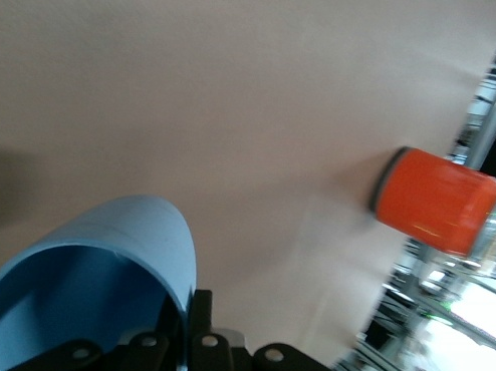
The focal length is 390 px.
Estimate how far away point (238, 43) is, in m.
0.372
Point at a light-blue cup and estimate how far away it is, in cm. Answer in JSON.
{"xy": [94, 282], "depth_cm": 22.3}
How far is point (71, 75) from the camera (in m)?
0.273
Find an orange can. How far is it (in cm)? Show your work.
Pixel: (432, 199)
Edge pixels: (415, 237), (452, 164)
Apparent size = sqrt((452 - 415)^2 + (237 - 164)^2) = 82 px
Physical size: about 16.2 cm
Depth = focal length * physical size / apparent size = 390 * 16.2 / 82 = 77.0 cm
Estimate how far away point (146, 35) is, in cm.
30.1
